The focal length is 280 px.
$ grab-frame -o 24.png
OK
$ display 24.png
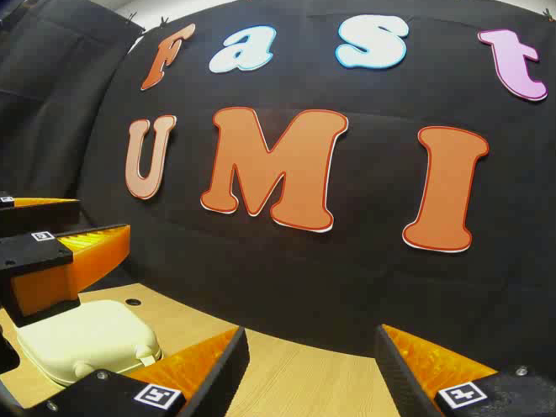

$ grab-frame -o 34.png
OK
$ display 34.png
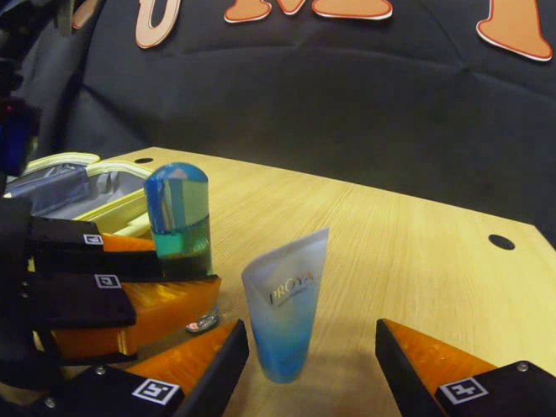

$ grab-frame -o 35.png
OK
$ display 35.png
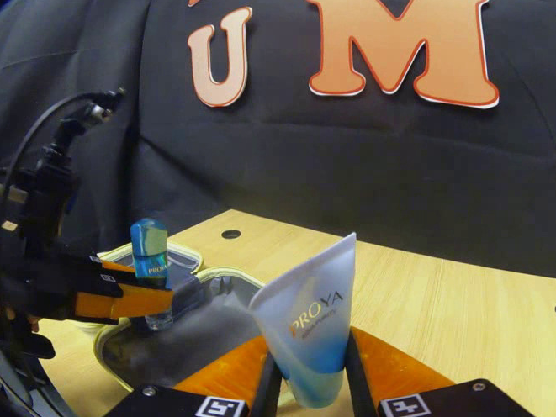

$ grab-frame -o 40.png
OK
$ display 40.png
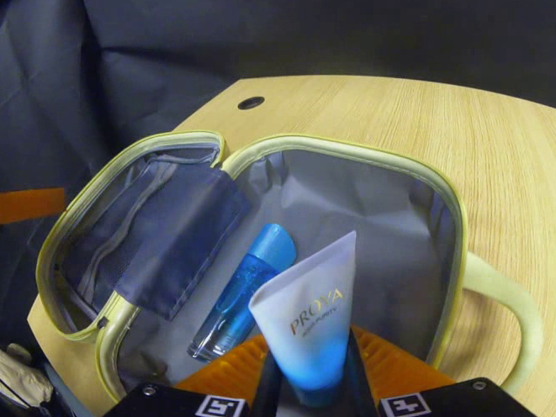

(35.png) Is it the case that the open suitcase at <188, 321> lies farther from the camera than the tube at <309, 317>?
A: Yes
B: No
A
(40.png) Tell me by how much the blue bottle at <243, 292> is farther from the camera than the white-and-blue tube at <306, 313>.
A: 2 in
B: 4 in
B
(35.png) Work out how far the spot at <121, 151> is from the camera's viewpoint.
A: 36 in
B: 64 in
A
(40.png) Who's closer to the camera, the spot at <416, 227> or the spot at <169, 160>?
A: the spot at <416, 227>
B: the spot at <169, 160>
A
